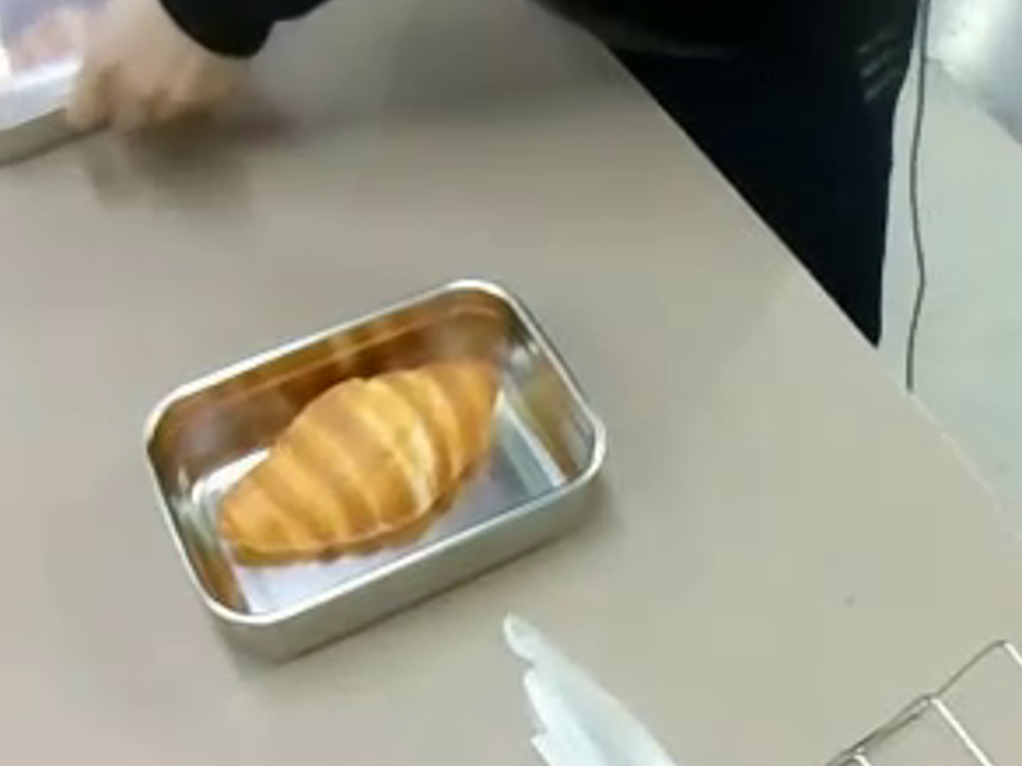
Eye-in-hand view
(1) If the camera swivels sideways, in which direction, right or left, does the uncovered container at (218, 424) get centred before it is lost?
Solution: Left
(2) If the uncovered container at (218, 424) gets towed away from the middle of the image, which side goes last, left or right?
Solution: Right
